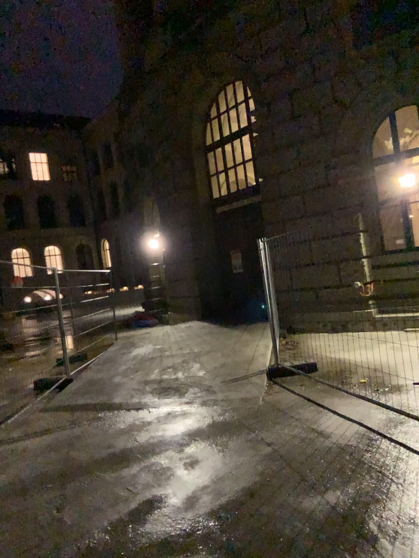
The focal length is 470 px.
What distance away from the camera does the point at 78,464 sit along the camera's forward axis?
3920mm

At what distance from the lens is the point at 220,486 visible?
3.19 metres

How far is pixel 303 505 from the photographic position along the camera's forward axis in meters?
2.83

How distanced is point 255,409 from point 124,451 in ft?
4.79

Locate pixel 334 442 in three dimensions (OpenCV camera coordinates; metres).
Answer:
(1.01, 1.37, 3.75)

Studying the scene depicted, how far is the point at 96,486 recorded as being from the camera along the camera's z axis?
3.44 metres

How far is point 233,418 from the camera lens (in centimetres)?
467

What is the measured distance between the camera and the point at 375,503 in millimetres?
2785

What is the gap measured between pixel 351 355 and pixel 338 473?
1634 mm

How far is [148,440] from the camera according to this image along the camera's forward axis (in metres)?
4.31

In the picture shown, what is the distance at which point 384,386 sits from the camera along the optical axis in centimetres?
428

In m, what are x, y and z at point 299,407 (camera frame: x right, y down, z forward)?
(0.92, 1.38, 4.75)

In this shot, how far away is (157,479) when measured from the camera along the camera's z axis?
342 centimetres

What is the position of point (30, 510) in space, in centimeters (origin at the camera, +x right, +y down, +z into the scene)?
(-121, 162, 318)
